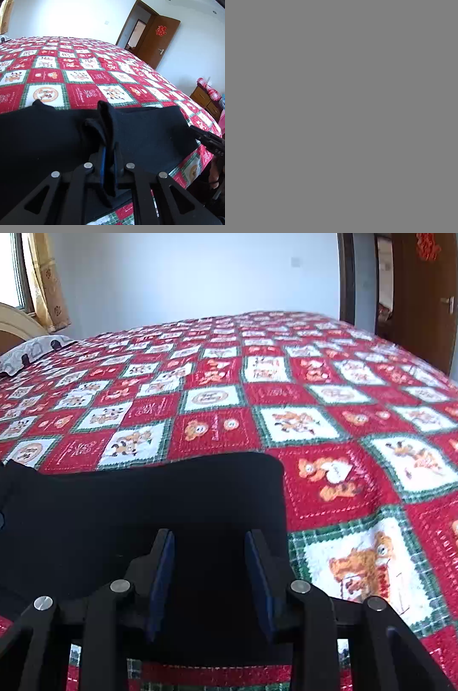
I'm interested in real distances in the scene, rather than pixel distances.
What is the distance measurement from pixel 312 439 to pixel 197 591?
0.187 m

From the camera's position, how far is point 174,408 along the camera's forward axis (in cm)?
36.0

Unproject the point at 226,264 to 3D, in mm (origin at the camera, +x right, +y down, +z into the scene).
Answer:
(22, -1727, 1800)

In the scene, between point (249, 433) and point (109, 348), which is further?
point (109, 348)

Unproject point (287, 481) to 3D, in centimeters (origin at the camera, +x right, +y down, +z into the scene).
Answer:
(4.8, 1.6, 21.2)

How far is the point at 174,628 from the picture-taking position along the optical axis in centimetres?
11.9

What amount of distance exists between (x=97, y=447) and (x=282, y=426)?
0.733 ft

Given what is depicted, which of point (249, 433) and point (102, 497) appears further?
point (249, 433)

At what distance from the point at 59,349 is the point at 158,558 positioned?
1520mm

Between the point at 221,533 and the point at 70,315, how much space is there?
2746 mm

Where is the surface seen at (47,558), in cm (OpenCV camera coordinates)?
(-13.6, 7.4, 15.4)

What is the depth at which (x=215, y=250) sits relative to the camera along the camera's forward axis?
5.618ft

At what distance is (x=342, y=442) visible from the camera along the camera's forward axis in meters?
0.245

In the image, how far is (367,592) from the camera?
124 millimetres

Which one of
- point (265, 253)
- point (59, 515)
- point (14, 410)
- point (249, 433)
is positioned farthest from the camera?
point (265, 253)

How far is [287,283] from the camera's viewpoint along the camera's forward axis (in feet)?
6.281

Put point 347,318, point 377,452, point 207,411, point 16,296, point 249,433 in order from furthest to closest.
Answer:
point 347,318 → point 16,296 → point 207,411 → point 249,433 → point 377,452

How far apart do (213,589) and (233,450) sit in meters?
0.149

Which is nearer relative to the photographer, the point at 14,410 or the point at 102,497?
the point at 102,497

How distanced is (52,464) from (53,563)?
0.166 m

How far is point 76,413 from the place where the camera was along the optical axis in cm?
38.7

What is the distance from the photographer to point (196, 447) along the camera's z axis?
0.875 ft

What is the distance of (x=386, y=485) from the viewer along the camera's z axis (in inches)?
7.10
